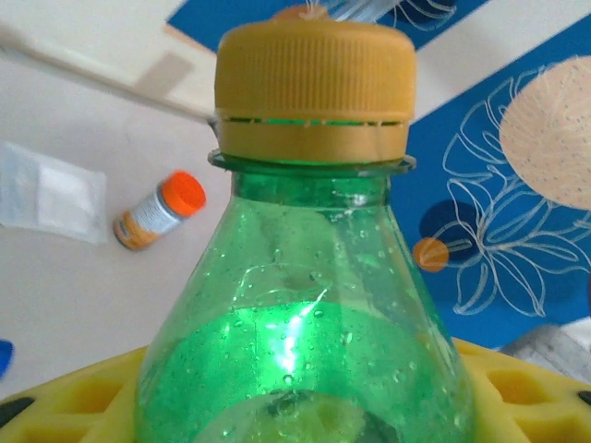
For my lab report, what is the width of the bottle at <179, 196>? 4.6 centimeters.
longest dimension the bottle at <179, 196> 11.8 centimeters.
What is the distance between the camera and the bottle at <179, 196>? 39.5 centimeters.
